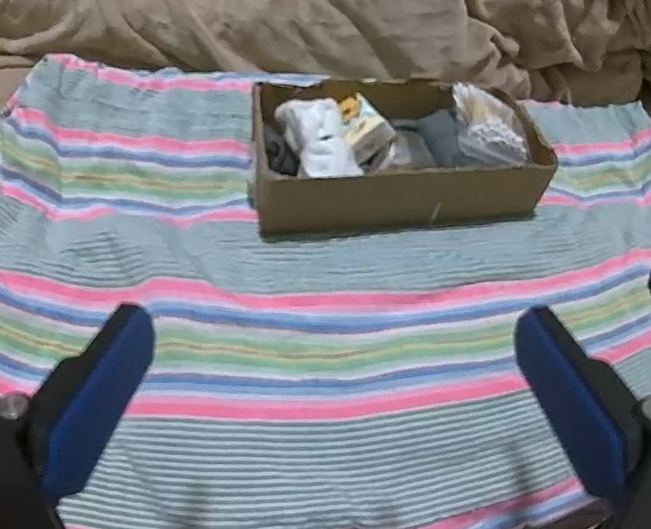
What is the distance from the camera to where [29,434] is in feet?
0.238

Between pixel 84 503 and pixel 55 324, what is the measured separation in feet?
0.432

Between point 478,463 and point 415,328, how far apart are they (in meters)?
0.106

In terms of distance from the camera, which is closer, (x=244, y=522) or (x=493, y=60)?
(x=244, y=522)

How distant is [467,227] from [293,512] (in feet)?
0.872

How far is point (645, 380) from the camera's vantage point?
1.027ft

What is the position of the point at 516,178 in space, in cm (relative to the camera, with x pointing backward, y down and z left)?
(-35.5, -6.7, -15.9)

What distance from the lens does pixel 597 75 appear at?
1.813ft

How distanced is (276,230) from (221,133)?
0.424ft

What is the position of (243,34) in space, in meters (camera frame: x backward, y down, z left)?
(-0.473, -0.259, 0.095)

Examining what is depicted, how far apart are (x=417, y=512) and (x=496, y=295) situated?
0.180 metres

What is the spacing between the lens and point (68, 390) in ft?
0.274

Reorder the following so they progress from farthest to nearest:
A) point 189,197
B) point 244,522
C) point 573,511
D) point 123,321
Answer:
point 189,197
point 573,511
point 244,522
point 123,321

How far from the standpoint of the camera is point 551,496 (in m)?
0.264

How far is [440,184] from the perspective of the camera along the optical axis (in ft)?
1.124

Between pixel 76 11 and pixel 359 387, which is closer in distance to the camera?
pixel 359 387

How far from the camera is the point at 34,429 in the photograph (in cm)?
7.2

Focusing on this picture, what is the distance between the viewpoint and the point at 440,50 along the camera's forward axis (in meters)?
0.472

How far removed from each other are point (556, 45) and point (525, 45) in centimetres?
4.2

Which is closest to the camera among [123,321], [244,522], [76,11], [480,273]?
[123,321]

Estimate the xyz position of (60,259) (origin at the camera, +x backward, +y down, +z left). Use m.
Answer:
(-0.315, 0.003, 0.203)

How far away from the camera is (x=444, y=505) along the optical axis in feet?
0.809

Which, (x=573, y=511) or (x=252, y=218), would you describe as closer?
(x=573, y=511)
